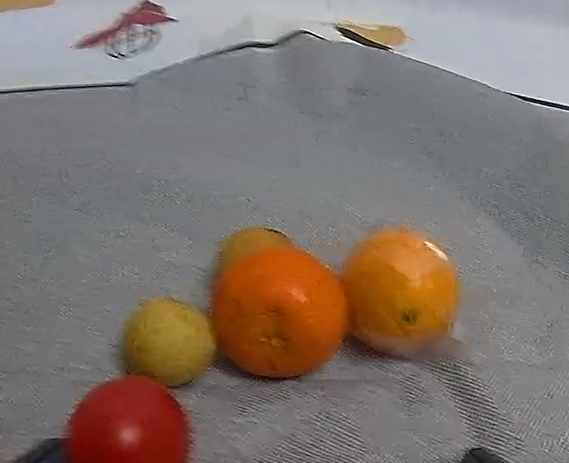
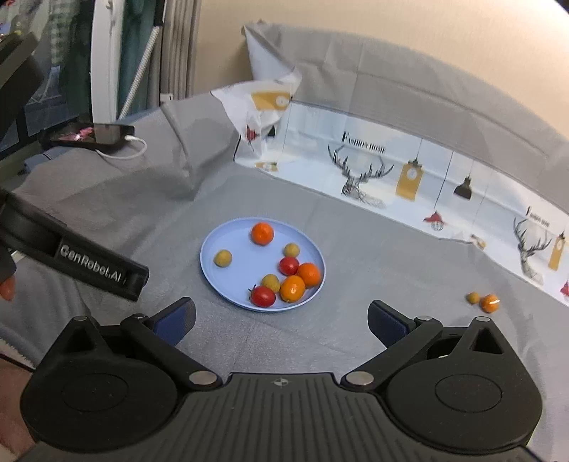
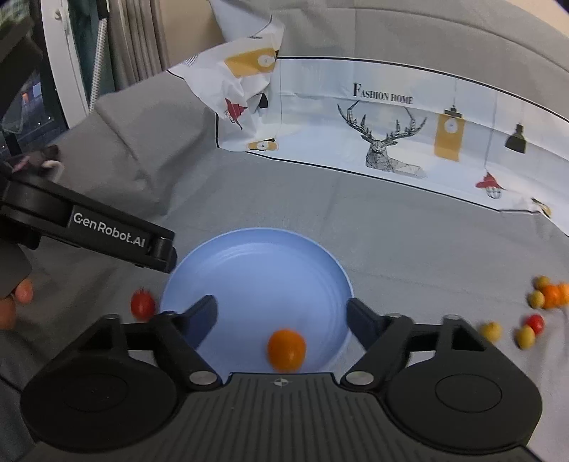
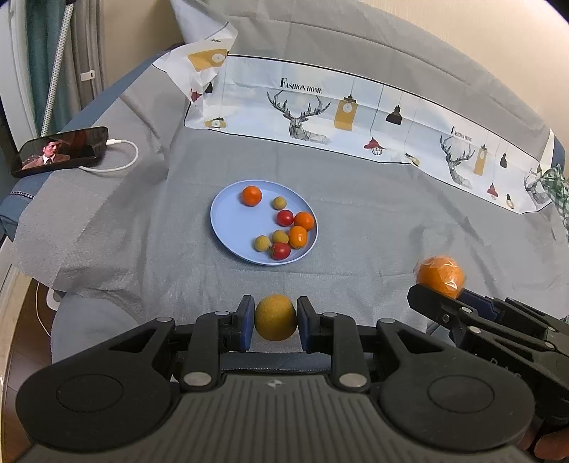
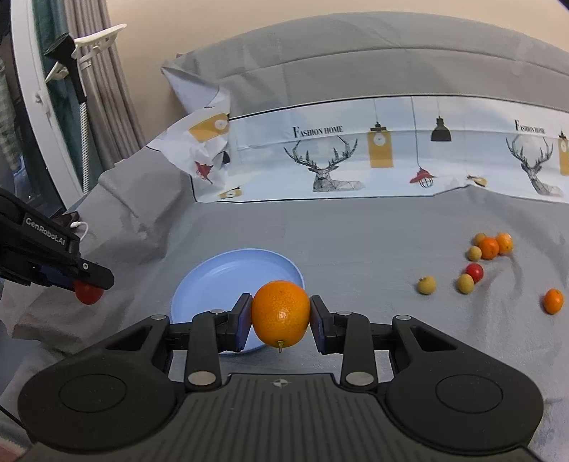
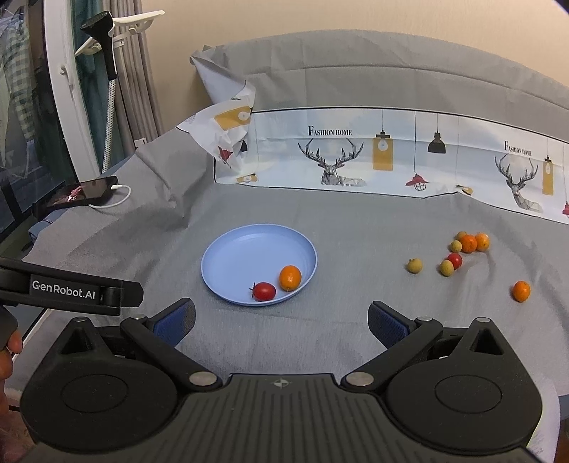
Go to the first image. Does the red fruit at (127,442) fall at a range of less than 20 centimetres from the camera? yes
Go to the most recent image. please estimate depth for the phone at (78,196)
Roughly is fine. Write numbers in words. thirty-seven centimetres
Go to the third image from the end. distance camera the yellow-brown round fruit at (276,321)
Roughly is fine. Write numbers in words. thirteen centimetres
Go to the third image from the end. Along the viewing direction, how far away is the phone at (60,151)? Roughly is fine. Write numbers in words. twenty-six centimetres
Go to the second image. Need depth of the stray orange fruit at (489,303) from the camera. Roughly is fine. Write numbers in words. forty centimetres
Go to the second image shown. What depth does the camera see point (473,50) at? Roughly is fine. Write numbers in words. fifty-one centimetres
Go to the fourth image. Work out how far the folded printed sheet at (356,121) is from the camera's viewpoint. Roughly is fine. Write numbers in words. seventy-five centimetres
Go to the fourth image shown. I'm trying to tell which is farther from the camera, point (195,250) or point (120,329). point (195,250)
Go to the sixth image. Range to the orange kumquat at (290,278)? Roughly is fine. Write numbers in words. forty centimetres
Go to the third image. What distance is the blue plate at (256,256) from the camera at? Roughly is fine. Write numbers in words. thirty-one centimetres
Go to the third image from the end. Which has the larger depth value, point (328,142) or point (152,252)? point (328,142)
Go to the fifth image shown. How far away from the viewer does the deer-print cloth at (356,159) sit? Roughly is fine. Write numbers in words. sixty-five centimetres
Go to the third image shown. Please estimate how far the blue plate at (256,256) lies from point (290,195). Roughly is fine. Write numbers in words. fourteen centimetres
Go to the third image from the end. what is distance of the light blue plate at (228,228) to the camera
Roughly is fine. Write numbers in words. forty-five centimetres
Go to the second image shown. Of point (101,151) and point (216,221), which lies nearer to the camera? point (101,151)
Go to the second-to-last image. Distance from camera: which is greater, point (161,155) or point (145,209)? point (161,155)
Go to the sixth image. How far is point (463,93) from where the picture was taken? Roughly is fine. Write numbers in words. fifty-three centimetres
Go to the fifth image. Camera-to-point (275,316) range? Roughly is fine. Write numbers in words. twelve centimetres
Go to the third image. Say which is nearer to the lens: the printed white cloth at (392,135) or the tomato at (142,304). the tomato
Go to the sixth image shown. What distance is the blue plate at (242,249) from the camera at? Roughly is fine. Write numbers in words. forty-nine centimetres
